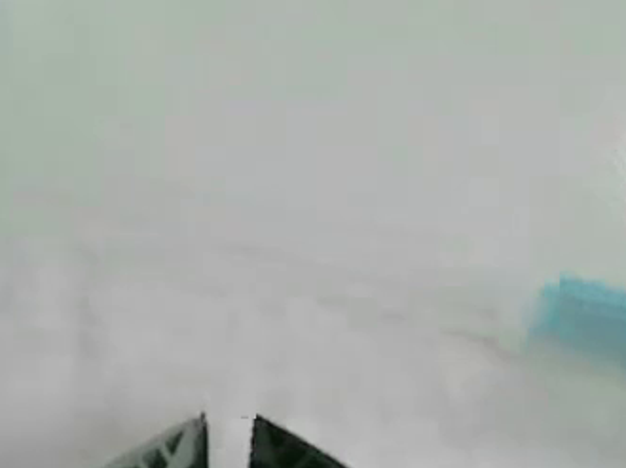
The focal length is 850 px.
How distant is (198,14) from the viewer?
20.6cm

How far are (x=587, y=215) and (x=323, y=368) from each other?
64 millimetres

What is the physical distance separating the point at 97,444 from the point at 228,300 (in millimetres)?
40

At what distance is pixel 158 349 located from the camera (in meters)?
0.178

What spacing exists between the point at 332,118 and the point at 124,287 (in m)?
0.060

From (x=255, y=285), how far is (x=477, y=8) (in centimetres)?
8.1

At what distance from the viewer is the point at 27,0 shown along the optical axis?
0.218m

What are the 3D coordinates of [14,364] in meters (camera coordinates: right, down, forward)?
(-0.064, 0.028, 0.179)

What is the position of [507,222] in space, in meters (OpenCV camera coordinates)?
(0.041, -0.002, 0.184)

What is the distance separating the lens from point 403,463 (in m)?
0.166

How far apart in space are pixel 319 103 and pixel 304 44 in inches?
0.61

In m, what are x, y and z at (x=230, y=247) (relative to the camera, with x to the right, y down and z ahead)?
(-0.018, 0.003, 0.187)

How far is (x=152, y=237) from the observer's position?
18.9 centimetres

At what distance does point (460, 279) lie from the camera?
180 millimetres

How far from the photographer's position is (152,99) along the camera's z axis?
0.198 meters

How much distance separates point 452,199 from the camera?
18.6 cm

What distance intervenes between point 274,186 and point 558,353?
0.069m

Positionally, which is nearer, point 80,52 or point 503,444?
point 503,444

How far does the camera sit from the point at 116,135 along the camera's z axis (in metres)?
0.200
